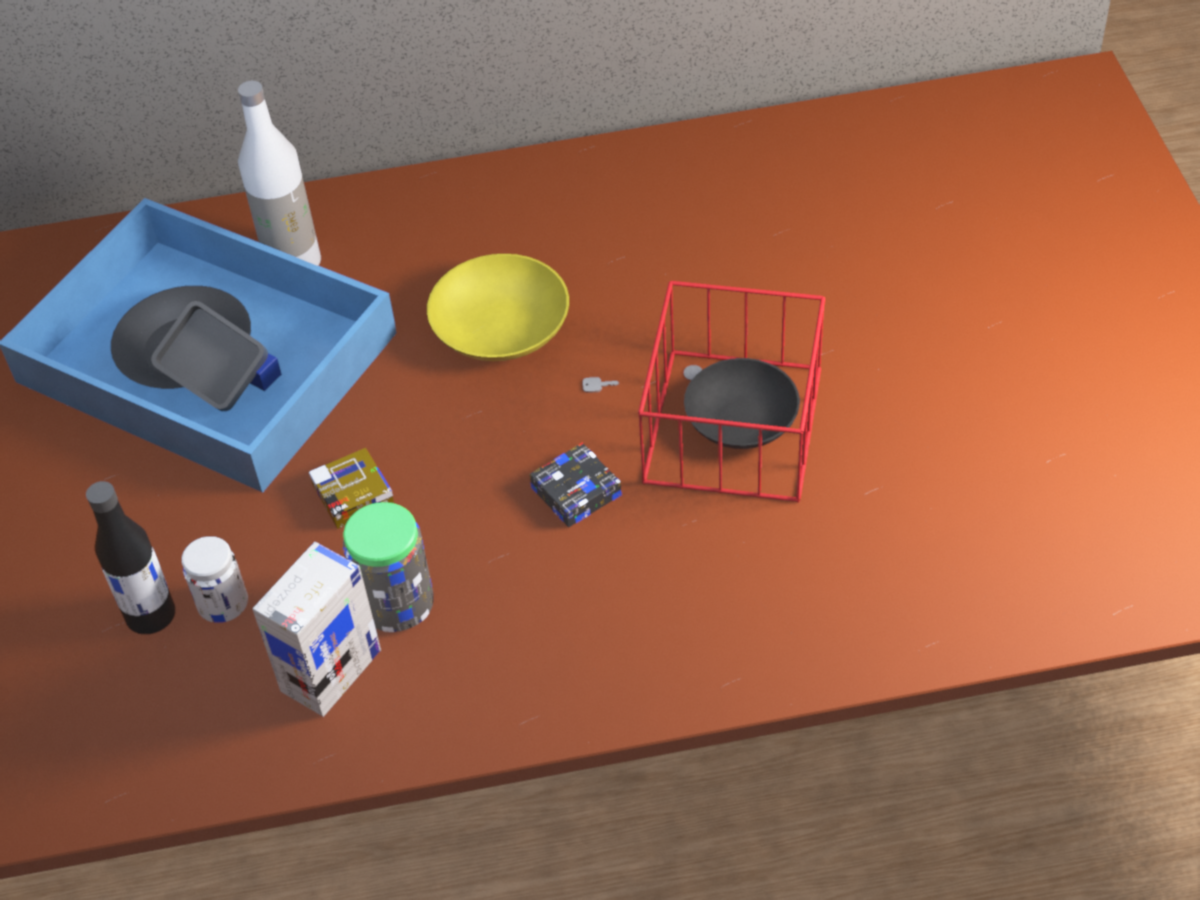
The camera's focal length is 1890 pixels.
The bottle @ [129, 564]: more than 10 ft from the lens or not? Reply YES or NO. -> NO
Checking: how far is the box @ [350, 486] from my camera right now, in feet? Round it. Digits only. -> 8
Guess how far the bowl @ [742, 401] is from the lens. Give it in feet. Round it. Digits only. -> 8
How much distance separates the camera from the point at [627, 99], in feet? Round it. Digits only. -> 9
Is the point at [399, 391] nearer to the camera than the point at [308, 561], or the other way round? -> point at [308, 561]
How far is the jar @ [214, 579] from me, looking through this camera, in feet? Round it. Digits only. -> 7
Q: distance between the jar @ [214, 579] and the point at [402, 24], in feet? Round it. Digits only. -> 3
